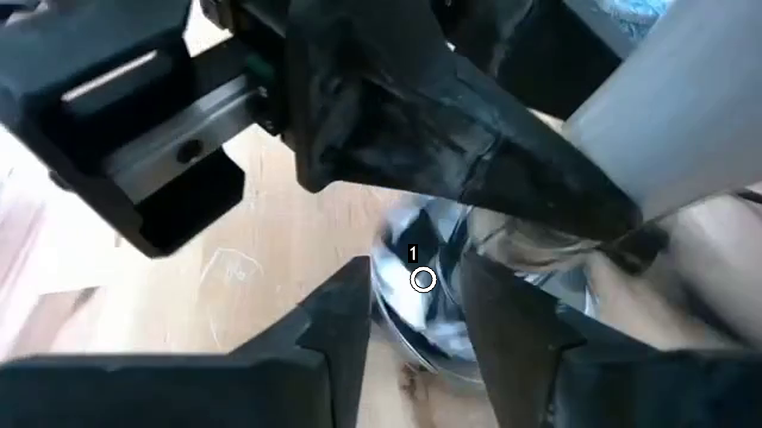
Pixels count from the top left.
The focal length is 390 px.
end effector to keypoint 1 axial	0.07 m
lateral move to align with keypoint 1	0.01 m right
